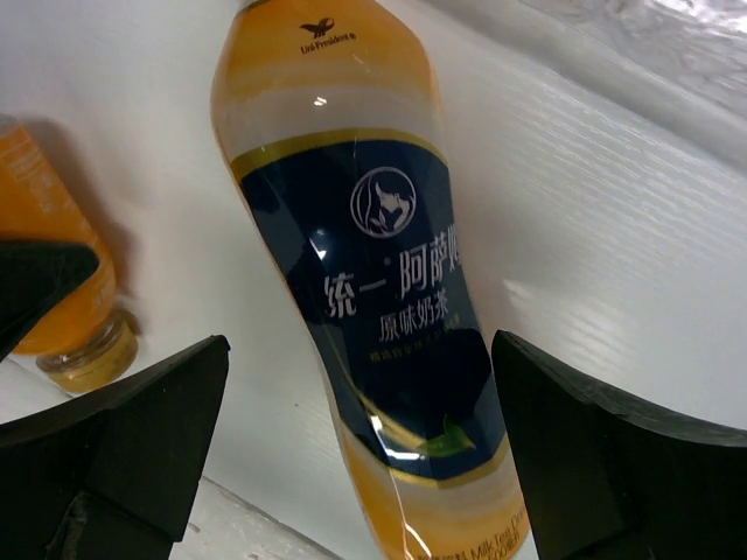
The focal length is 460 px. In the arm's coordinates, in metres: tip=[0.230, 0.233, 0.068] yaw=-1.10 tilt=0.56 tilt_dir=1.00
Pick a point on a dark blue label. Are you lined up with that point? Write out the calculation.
Dark blue label: at (354, 216)
Where the gripper would land: (359, 343)
Gap right in the picture ≈ 0.007 m
Gap up in the picture ≈ 0.047 m
Picture right, in the arm's axes = (cos(yaw), sin(yaw)) = (cos(-1.10), sin(-1.10)) = (0.454, -0.891)
Picture up, in the arm's axes = (-sin(yaw), cos(yaw)) = (0.891, 0.454)
Move = gap right × picture right + gap up × picture up = 0.007 × (0.454, -0.891) + 0.047 × (0.891, 0.454) = (0.045, 0.015) m
Target = tip + move = (0.230, 0.233) + (0.045, 0.015) = (0.275, 0.248) m
Length of the move = √(0.045² + 0.015²) = 0.047 m
Lined up (within 0.02 m)? 0.047 ≥ 0.02, so no
